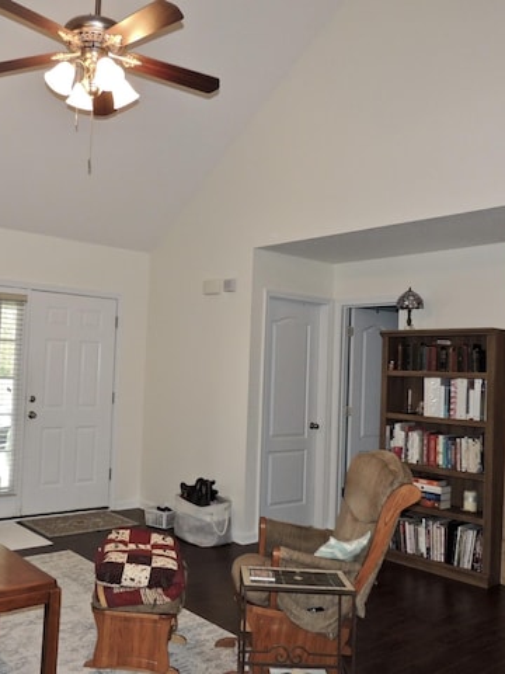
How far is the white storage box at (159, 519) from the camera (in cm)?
558.6
